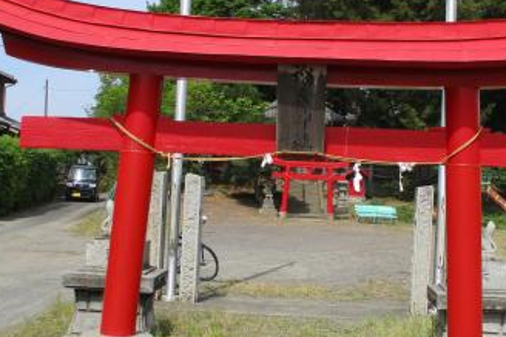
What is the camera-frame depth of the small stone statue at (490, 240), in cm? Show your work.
Edge pixels: (489, 219), (489, 256)
Actual span across the view ≈ 37.5 cm
Apparent span = 256 − 219 = 37 px
Focal length ≈ 760 px
Distance from the camera = focal length × actual span ÷ apparent span = 760 × 37.5 ÷ 37 = 770.3 cm
